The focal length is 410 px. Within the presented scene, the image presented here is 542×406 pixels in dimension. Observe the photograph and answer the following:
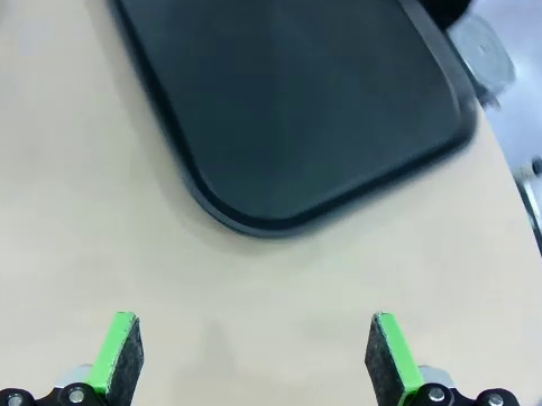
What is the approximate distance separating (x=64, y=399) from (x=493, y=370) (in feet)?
1.081

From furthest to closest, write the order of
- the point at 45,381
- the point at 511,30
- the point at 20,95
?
1. the point at 511,30
2. the point at 20,95
3. the point at 45,381

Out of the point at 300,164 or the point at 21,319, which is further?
the point at 300,164

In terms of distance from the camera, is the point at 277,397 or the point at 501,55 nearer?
the point at 277,397

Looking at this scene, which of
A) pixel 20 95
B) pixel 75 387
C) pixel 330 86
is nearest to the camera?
pixel 75 387

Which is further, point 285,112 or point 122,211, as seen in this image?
point 285,112

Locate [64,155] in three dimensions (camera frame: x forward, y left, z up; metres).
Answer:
(0.224, 0.126, 0.030)

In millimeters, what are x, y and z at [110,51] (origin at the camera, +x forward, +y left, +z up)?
(248, 108, 104)

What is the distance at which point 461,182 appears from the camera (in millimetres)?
316

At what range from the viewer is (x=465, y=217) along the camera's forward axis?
0.309 meters

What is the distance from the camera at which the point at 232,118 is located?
260 mm

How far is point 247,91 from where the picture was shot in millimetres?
268

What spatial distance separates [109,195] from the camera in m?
0.228

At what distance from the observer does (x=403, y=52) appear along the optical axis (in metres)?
0.323

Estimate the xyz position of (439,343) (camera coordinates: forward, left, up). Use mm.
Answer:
(276, -128, -106)

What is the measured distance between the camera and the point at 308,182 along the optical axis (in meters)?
0.266

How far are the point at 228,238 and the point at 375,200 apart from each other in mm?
110

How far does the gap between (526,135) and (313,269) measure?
6.222 feet

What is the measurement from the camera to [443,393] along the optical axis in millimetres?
88

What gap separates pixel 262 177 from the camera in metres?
0.257

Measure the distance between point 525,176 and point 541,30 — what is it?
1301mm

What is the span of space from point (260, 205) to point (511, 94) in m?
1.941

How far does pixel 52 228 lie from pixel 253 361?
5.70 inches
